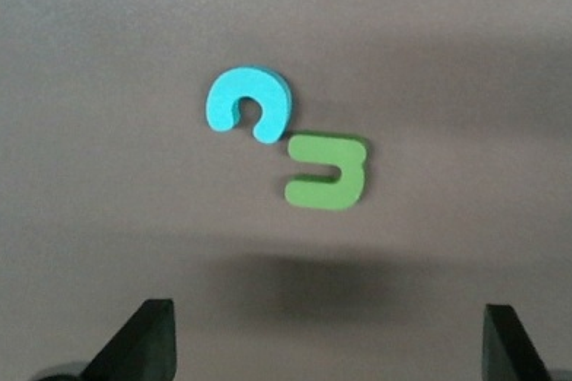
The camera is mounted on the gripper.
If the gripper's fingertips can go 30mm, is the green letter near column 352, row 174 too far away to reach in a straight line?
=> Yes.
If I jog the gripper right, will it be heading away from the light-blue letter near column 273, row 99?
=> Yes.
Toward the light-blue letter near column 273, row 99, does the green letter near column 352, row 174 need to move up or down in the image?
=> Up.
